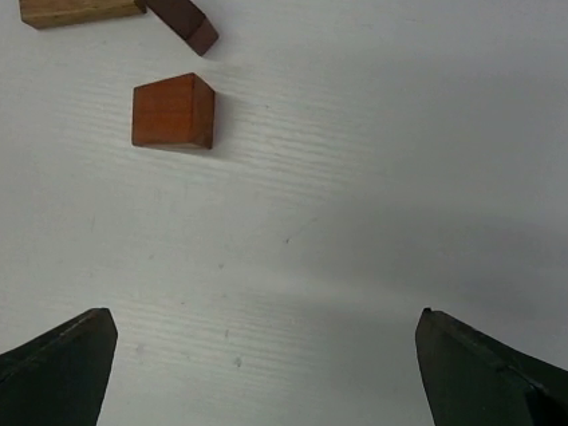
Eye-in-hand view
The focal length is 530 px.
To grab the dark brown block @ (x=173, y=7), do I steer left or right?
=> Pretty sure it's left.
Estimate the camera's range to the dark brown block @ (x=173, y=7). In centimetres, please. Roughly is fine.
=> Estimated at 23 cm.
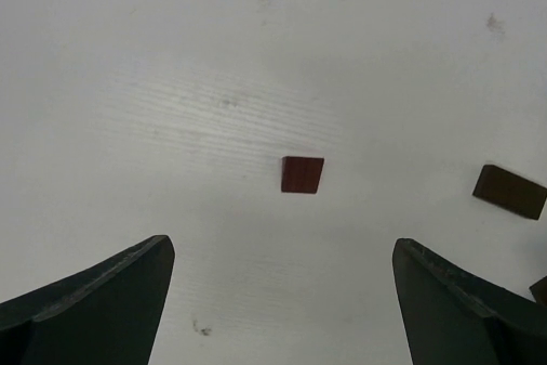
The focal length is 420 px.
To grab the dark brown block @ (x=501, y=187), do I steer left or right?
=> Pretty sure it's right.
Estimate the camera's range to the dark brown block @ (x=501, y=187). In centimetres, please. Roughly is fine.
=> Estimated at 36 cm.
